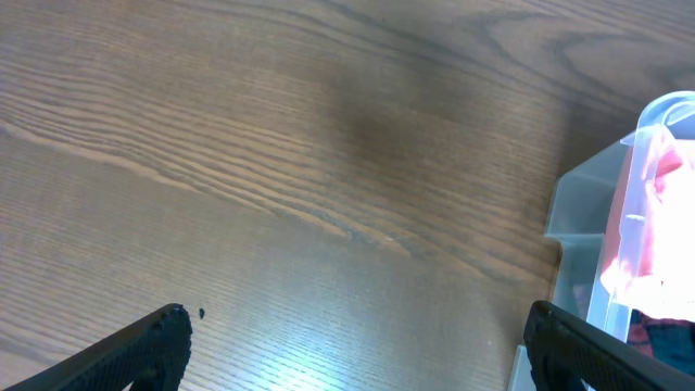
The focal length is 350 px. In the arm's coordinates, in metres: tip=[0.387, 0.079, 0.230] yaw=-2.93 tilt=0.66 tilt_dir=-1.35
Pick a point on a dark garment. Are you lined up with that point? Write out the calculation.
Dark garment: at (662, 337)
Where the gripper would land if it went straight down: (348, 282)
Gap right in the image ≈ 0.224 m
Gap up in the image ≈ -0.032 m
Image right, in the arm's axes = (cos(yaw), sin(yaw)) = (cos(-2.93), sin(-2.93)) = (-0.978, -0.210)
Image up, in the arm's axes = (-sin(yaw), cos(yaw)) = (0.210, -0.978)
Move = gap right · image right + gap up · image up = 0.224 · (-0.978, -0.210) + (-0.032) · (0.210, -0.978) = (-0.226, -0.016) m
Goal = tip + move = (0.387, 0.079) + (-0.226, -0.016) = (0.161, 0.063) m
Distance to move = √((-0.226)² + (-0.016)²) = 0.227 m
Lined up (within 0.02 m)? 0.227 ≥ 0.02, so no
